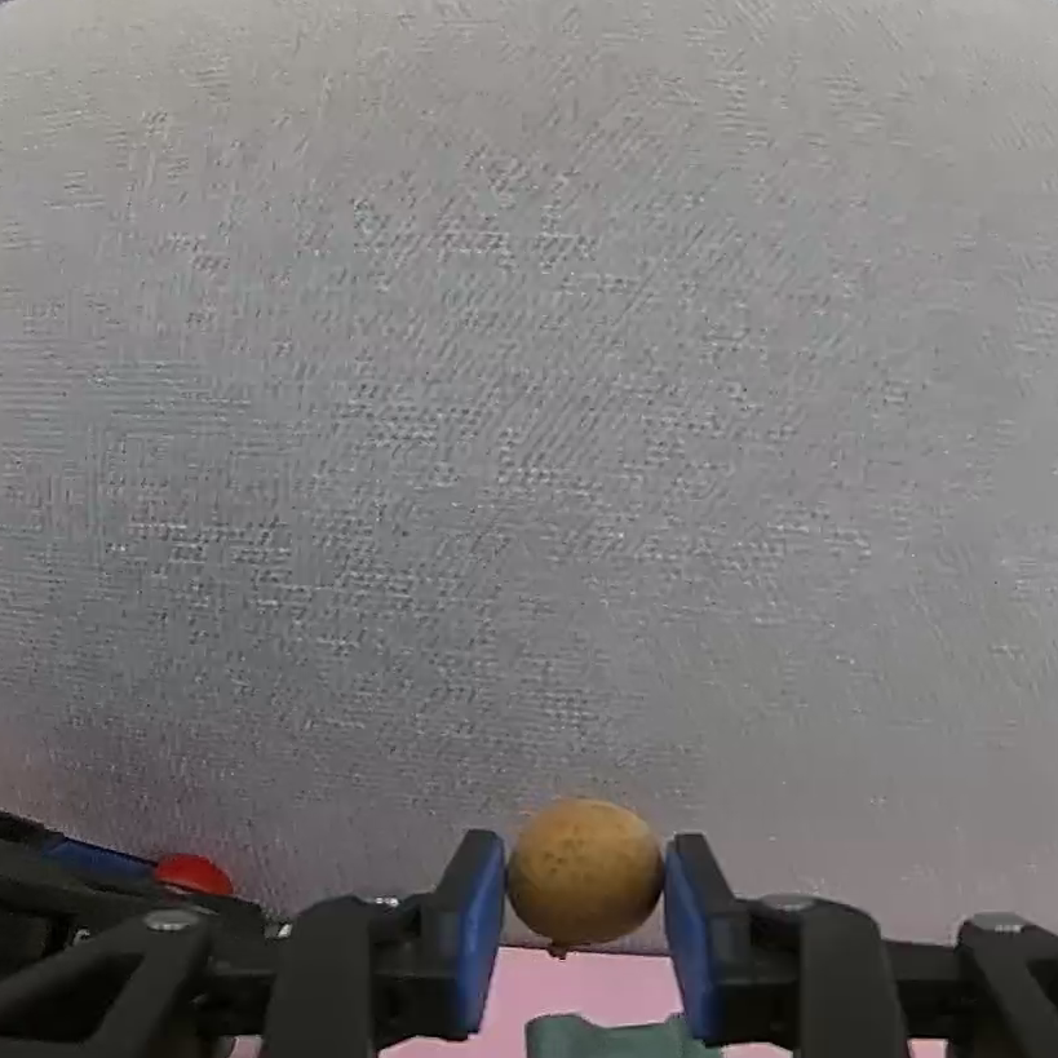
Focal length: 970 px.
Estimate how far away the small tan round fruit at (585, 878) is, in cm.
13.8
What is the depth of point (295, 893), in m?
0.290
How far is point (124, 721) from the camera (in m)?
0.267
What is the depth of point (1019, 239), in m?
0.236
